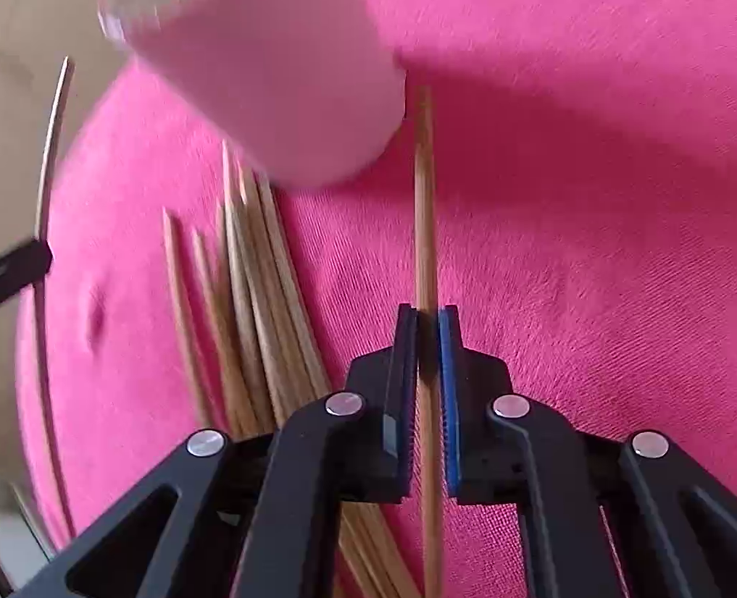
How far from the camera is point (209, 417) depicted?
178 millimetres

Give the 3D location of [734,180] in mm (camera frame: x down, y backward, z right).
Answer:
(-39, -127, 143)

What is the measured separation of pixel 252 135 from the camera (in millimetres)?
156

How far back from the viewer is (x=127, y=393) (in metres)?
0.204

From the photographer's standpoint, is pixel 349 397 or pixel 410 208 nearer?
pixel 349 397

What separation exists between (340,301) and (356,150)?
0.061 m

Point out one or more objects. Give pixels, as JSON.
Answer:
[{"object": "pale chopstick", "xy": [424, 196]}]

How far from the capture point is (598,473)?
0.231 ft

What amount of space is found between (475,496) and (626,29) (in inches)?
8.00

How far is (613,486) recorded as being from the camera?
6.7 centimetres

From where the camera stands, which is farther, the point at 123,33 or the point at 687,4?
the point at 687,4

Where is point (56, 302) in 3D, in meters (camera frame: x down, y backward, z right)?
(0.015, -0.240, -0.203)

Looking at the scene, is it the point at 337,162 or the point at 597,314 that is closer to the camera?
the point at 597,314

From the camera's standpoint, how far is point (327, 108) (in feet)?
0.493

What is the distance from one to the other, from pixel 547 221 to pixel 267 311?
113 millimetres

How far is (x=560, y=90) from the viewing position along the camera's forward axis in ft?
0.524

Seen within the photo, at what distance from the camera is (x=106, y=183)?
0.805 ft

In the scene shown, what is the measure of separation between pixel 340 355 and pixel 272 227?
0.201ft
